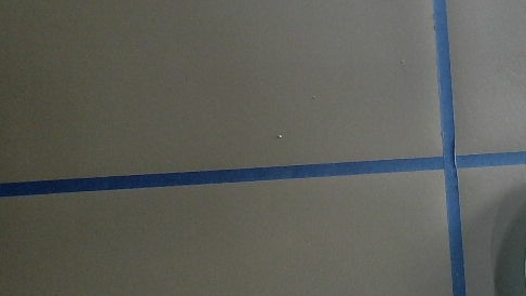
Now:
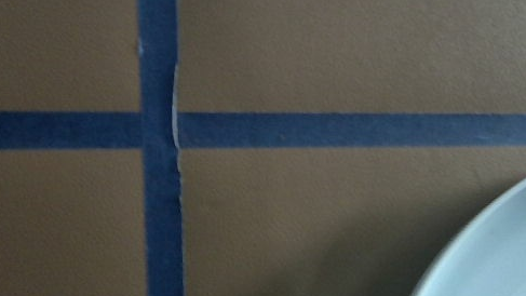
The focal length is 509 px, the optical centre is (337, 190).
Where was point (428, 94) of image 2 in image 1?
out of view
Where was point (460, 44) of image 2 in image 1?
out of view
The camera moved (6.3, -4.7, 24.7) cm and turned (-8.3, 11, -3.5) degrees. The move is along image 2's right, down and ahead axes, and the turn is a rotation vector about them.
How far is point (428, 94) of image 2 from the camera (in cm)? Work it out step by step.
Match in image 1: out of view, so can't triangulate
Depth ≈ 17.9 cm
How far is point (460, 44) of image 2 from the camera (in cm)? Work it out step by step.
Match in image 1: out of view, so can't triangulate
Depth ≈ 17.9 cm
